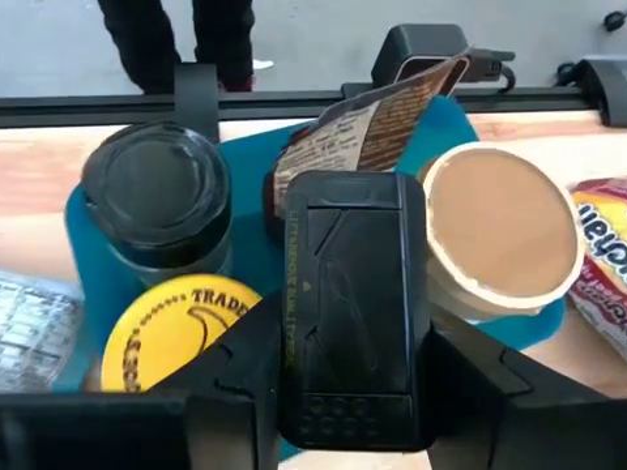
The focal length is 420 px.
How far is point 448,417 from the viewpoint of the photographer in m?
0.077

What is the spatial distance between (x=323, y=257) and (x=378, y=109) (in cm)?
8.6

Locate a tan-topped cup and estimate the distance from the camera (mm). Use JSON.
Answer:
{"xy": [504, 248], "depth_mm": 134}

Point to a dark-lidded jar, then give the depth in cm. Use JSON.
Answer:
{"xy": [158, 176], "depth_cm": 12.6}

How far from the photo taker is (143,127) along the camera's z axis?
13.3cm

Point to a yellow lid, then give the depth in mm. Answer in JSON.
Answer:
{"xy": [166, 350], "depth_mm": 107}

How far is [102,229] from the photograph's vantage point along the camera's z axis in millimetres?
121

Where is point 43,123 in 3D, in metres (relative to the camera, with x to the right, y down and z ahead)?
(-0.155, -0.064, 0.239)

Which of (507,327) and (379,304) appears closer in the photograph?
(379,304)

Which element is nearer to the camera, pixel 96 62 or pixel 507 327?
pixel 507 327

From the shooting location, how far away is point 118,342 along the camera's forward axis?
0.111m

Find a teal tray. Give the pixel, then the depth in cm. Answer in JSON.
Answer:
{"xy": [84, 248], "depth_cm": 15.1}

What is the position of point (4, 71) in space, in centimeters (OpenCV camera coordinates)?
(-84.3, -44.7, 113.6)

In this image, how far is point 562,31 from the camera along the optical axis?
154.8 cm

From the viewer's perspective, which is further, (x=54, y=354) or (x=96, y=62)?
(x=96, y=62)

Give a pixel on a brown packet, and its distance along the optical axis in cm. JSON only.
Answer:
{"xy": [371, 124], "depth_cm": 15.8}

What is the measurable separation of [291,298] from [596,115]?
13.09 inches

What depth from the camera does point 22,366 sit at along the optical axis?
159 millimetres

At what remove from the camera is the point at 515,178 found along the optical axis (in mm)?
142

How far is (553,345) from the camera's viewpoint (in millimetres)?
248

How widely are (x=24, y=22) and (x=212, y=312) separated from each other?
1.487m

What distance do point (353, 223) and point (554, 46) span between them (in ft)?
5.878
